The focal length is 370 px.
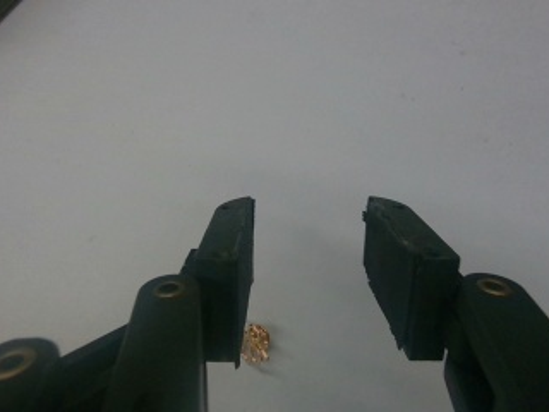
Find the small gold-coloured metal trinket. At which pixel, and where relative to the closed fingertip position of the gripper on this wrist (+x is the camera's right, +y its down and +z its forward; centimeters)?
(258, 342), offset (-1.7, 5.1, 4.5)

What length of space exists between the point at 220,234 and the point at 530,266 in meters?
0.152

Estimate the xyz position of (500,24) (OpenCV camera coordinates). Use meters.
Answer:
(0.145, -0.116, 0.237)

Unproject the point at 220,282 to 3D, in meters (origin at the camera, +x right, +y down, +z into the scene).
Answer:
(-0.011, 0.015, 0.075)

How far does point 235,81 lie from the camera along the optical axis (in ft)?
0.787

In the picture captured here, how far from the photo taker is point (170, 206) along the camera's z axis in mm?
201

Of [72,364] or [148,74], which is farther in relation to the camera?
[148,74]

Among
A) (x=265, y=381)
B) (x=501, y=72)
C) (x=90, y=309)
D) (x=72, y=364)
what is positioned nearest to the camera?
(x=72, y=364)

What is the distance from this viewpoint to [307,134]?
21.3 cm

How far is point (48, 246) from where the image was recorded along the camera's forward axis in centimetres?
19.9

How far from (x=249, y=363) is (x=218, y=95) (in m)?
0.159

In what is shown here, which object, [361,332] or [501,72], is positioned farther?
[501,72]

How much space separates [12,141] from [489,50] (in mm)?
306

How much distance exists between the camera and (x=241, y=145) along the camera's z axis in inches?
8.49

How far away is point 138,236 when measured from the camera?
0.195m

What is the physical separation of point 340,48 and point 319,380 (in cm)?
19.8

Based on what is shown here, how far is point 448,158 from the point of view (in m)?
0.195

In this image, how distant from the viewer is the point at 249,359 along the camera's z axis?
159 millimetres
